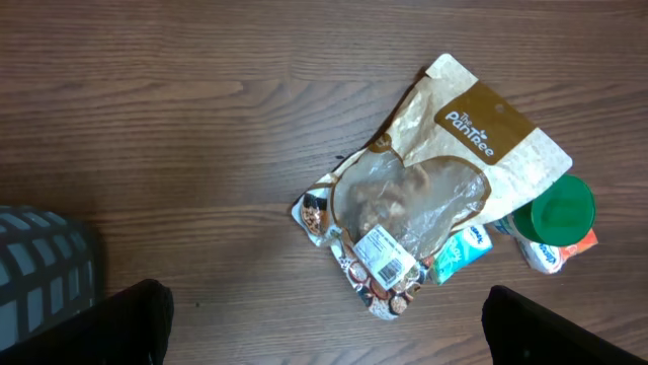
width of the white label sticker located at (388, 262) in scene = 49 mm
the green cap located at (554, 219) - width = 68 mm
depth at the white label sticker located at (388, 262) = 292 mm
